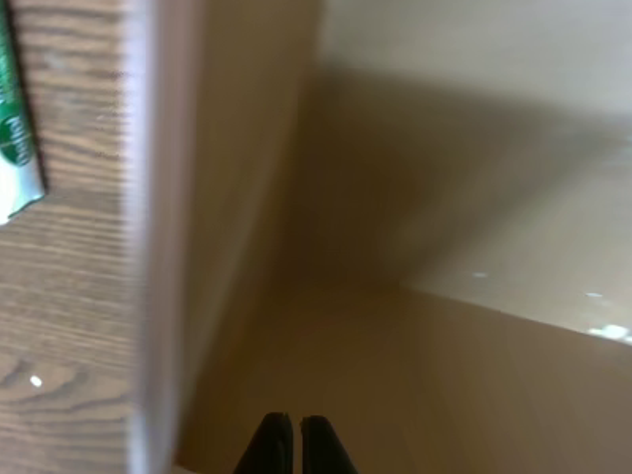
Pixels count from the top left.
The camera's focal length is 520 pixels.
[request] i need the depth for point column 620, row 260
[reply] It's about 156 mm away.
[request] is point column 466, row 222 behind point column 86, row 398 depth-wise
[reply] Nope.
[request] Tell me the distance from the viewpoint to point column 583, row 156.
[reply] The depth is 145 mm.
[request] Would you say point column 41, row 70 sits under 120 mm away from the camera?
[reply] Nope.
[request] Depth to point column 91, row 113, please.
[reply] Depth: 171 mm.
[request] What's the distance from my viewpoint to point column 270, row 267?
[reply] Maybe 176 mm.
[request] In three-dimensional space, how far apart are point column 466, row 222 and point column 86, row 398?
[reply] They're about 190 mm apart.
